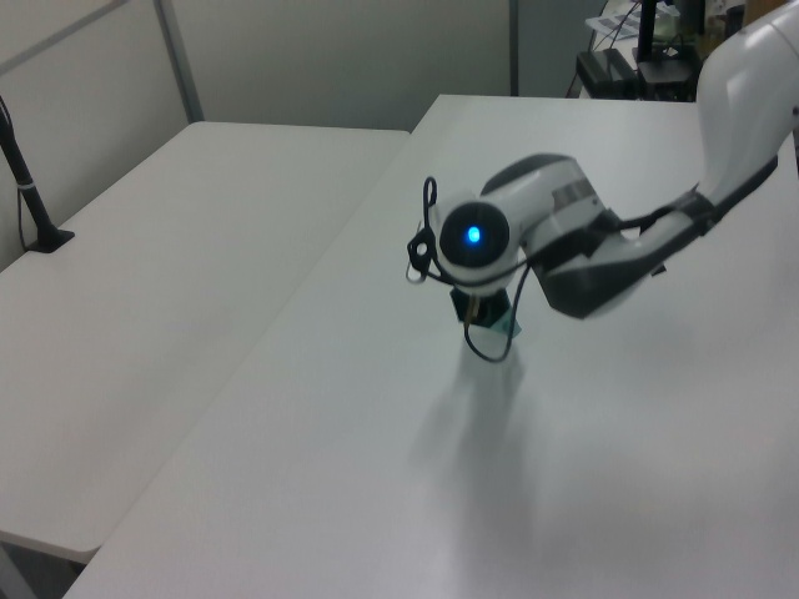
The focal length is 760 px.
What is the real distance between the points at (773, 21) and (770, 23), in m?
0.002
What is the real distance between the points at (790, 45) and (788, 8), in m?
0.043
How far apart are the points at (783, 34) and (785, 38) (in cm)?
0.4
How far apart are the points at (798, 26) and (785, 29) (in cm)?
1.0
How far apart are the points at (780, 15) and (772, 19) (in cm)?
0.8
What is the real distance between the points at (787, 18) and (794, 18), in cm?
0.7
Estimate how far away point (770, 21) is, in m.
0.719
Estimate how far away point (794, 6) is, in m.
0.716
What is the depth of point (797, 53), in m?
0.701
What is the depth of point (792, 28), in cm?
70.4
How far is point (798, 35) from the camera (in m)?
0.699
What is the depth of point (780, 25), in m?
0.710
